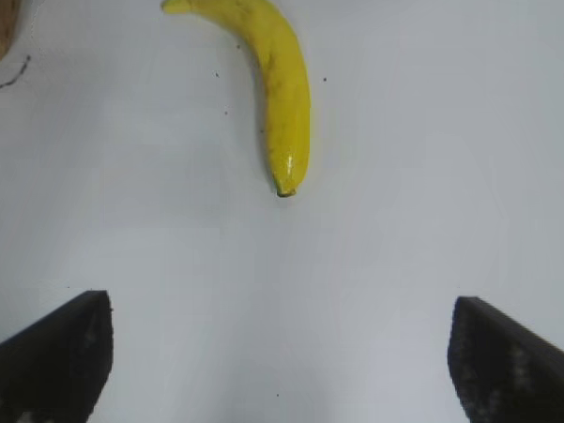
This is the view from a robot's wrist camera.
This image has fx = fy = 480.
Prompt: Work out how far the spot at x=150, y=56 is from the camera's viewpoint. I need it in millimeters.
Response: 391 mm.

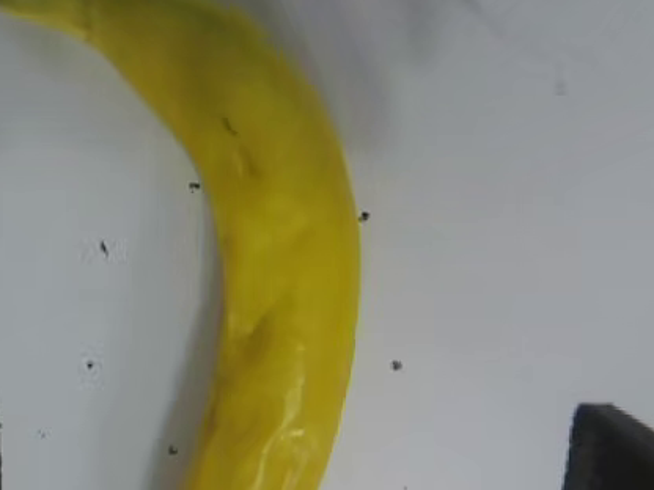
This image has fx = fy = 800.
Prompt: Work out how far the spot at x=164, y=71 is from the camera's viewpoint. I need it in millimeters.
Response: 189 mm.

